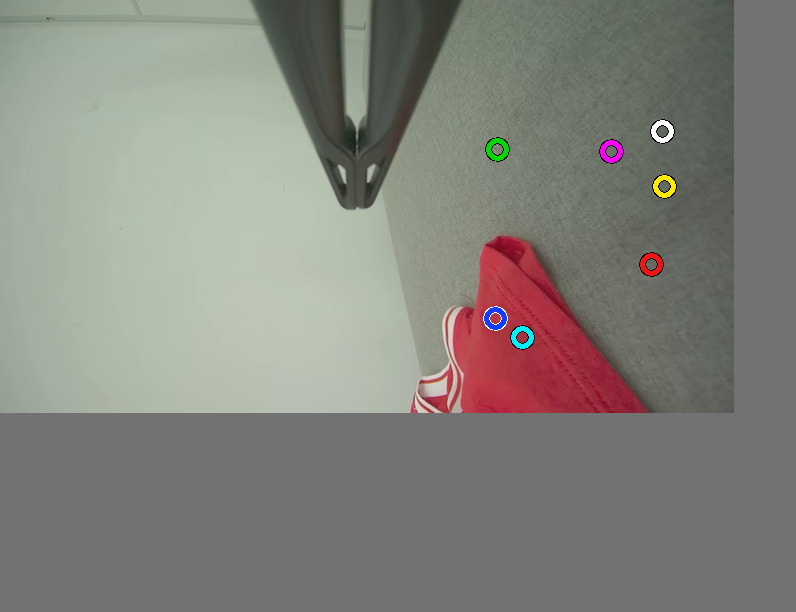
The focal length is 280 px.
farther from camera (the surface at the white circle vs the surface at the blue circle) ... surface at the blue circle
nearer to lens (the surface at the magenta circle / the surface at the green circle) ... surface at the magenta circle
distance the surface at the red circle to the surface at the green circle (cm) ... 11.9
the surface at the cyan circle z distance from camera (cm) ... 14.1
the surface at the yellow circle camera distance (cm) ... 10.2
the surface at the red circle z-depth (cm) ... 10.6
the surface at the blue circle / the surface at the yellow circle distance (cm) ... 9.8
